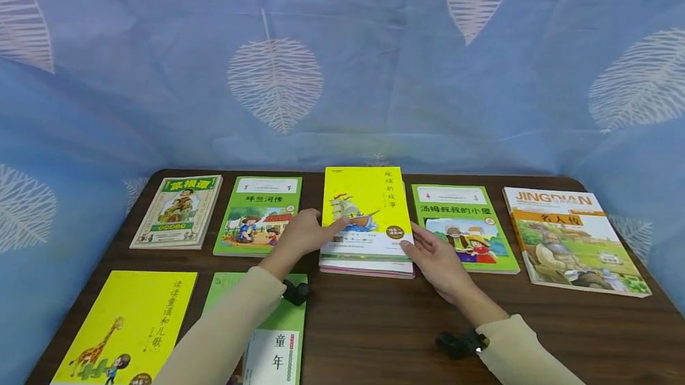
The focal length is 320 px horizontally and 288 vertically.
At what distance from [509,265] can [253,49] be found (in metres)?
0.594

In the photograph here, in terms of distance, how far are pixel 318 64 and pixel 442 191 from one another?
40.2cm

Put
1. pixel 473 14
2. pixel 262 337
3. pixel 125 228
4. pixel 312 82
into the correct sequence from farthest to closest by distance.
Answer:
pixel 125 228 → pixel 312 82 → pixel 262 337 → pixel 473 14

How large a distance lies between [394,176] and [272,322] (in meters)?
0.400

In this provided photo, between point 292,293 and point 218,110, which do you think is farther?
point 218,110

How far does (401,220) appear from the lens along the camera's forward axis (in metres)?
0.630

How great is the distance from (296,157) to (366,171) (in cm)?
16.5

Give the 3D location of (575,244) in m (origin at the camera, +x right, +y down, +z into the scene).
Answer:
(0.424, 0.105, 0.652)

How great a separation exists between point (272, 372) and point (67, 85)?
1.834ft

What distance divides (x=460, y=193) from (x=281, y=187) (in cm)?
38.8

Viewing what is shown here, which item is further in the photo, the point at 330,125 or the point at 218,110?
the point at 330,125

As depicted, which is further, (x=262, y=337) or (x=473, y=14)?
(x=262, y=337)

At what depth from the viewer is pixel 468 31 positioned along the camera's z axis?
0.463m

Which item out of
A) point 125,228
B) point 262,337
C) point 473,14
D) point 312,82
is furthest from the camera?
point 125,228

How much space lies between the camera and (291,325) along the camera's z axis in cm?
51.1

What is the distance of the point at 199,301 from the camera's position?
0.544 m

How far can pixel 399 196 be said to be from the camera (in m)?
0.675

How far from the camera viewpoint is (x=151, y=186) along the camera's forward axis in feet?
2.364

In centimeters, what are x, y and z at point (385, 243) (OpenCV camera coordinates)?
(7.5, 10.0, 59.6)

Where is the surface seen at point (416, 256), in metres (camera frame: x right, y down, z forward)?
(0.120, 0.116, 0.556)

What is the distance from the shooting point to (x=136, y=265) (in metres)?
0.582

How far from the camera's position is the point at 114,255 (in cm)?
59.7

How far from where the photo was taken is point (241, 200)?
689 millimetres
